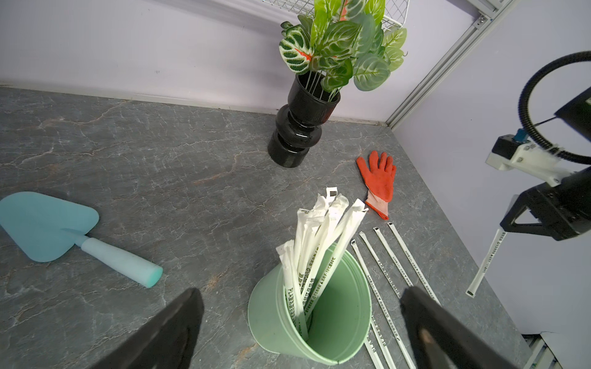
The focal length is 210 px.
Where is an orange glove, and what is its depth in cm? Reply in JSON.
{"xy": [378, 176], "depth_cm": 59.2}
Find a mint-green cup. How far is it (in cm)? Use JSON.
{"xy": [351, 291], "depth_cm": 22.7}
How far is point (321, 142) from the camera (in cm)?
58.8
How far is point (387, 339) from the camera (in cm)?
37.2
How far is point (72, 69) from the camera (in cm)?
37.4
